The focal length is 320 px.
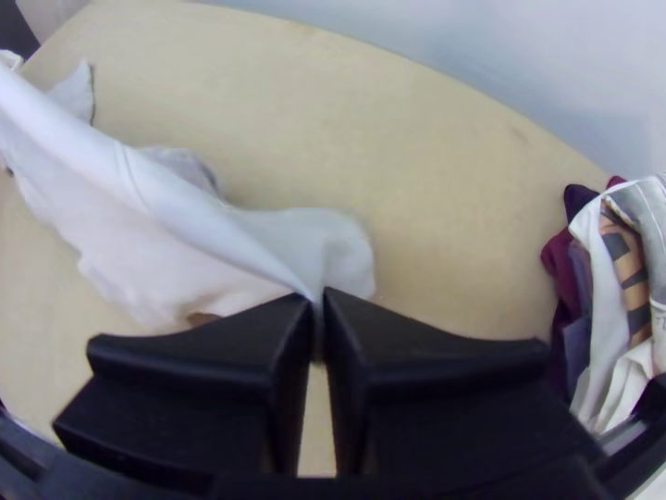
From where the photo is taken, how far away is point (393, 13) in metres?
0.325

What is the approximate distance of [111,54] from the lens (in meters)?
0.323

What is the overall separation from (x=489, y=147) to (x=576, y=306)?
7.32 inches

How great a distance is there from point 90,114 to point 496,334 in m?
0.508

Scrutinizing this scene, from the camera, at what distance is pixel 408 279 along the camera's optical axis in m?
0.252

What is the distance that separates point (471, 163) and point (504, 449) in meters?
0.305

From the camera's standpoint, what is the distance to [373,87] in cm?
31.3

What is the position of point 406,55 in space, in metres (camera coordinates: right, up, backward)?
(0.106, 0.269, -0.376)

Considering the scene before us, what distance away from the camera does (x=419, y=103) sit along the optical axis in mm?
309

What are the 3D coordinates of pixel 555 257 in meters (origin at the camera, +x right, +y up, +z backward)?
(0.203, -0.014, -0.239)

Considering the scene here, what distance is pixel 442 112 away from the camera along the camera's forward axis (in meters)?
0.308

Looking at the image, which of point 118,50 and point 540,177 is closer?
point 540,177

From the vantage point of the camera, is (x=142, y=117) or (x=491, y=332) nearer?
(x=491, y=332)

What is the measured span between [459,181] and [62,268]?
404 mm

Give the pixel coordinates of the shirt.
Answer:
[145, 213]

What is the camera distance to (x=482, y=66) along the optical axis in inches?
13.33

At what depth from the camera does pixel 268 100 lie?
0.983 feet

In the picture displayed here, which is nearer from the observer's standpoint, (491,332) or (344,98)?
(491,332)
